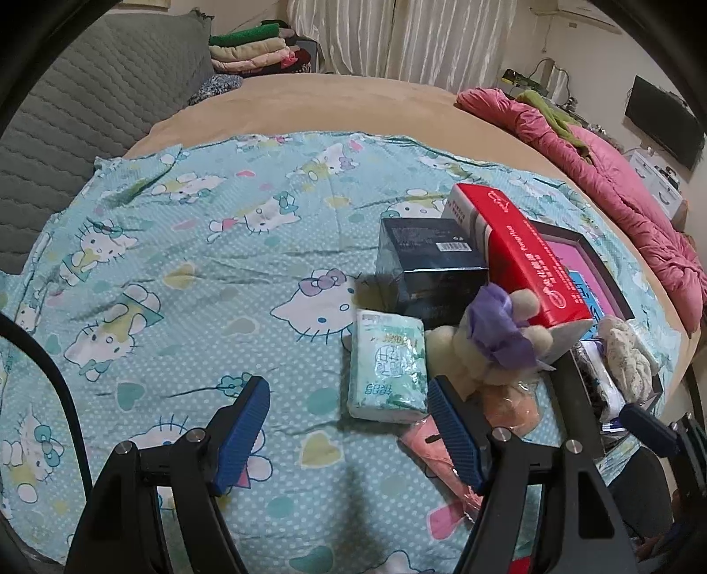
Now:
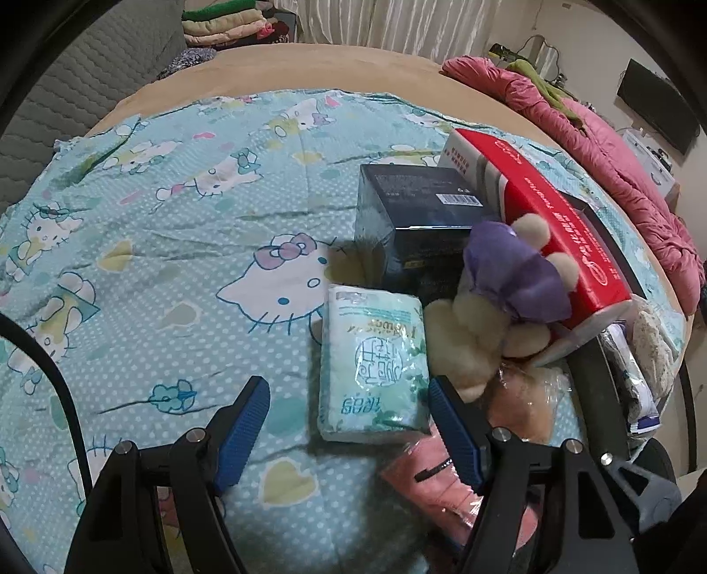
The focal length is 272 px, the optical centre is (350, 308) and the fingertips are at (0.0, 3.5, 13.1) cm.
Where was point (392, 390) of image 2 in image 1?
[399, 381]
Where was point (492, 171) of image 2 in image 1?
[481, 222]
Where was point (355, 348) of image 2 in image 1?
[375, 352]
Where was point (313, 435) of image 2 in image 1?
[342, 414]
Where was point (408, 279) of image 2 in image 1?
[414, 305]
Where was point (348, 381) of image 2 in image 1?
[370, 373]
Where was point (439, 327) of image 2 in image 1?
[436, 348]
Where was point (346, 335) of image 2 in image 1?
[369, 343]
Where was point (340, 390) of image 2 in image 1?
[364, 378]
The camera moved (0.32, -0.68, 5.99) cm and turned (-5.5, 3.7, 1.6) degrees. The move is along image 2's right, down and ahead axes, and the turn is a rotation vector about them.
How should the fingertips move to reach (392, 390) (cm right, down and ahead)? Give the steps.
In image 1: (399, 381)
Lens distortion: small
Corrected for the turn = (399, 381) rotated by (5.5, -3.7, -1.6) degrees = (382, 352)
Disparity in y = 352 - 390 = -38 px
Pixels from centre = 352 - 308 = 44 px
Depth = (focal length × move down - pixels from centre × move ahead) / disparity = (272 × (-0.68) - 44 × 5.99) / (-38) = (-184.96 - 263.56) / (-38) = -448.52 / (-38) = 11.8 cm
Right of the camera ≈ 1.9 cm
Down from the camera ≈ 3.7 cm
From the fingertips = (right, down, depth) - fingertips = (1.9, 3.7, 11.8) - (0.0, 3.5, 13.1) = (1.9, 0.2, -1.3) cm
Between the fingers? yes
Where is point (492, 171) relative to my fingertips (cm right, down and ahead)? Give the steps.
In image 1: (481, 222)
Lens distortion: too large to triangulate
Depth by eye ≈ 14.5 cm
Right of the camera ≈ 9.3 cm
Down from the camera ≈ -9.1 cm
From the fingertips = (right, down, depth) - fingertips = (9.3, -9.1, 14.5) - (0.0, 3.5, 13.1) = (9.3, -12.6, 1.4) cm
Between the fingers? no
